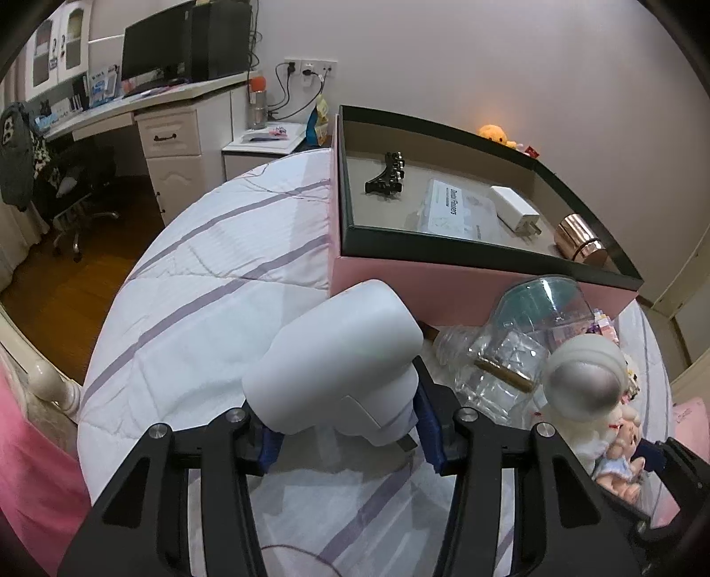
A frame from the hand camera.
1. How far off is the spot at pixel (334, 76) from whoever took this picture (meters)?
0.958 meters
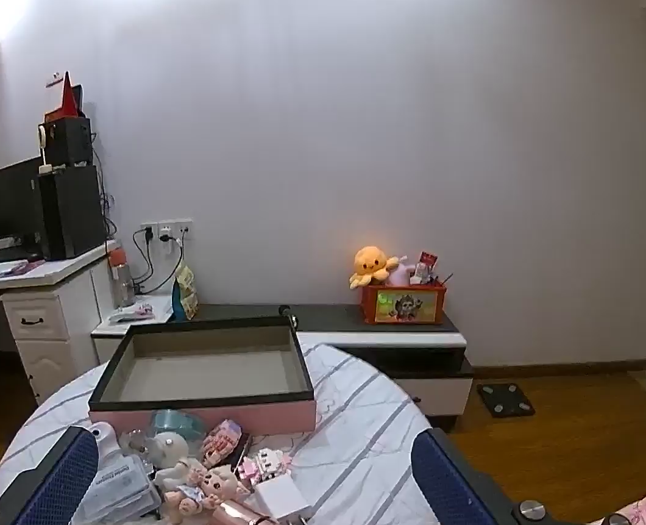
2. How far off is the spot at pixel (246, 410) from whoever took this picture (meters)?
0.409 meters
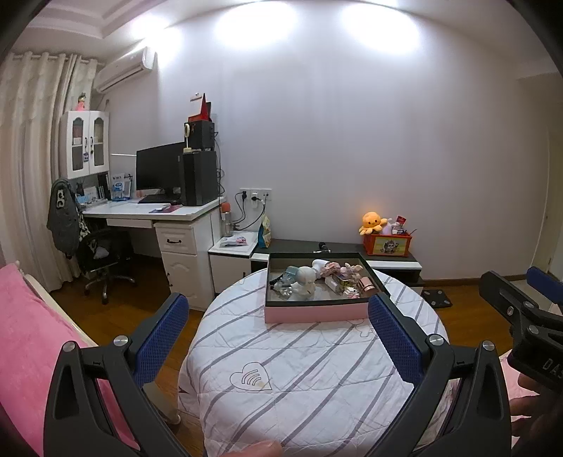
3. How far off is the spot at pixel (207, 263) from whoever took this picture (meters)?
1.435 meters
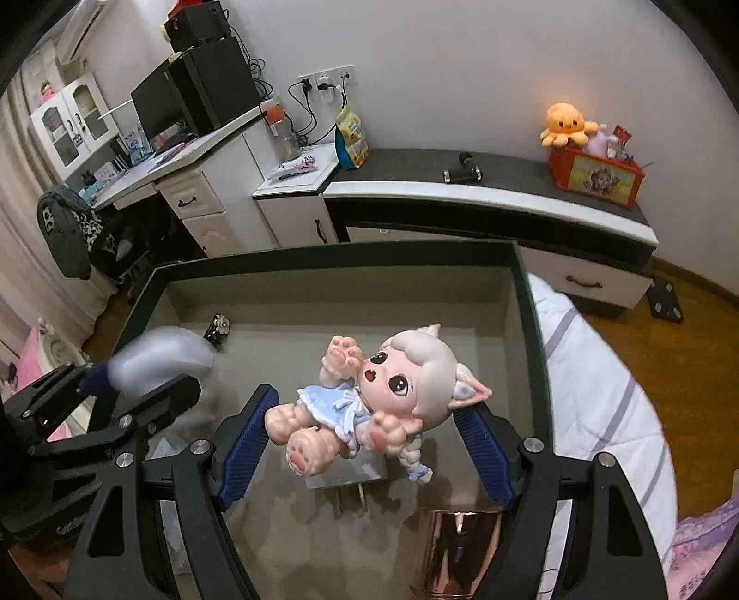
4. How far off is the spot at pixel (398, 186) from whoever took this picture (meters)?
0.836 meters
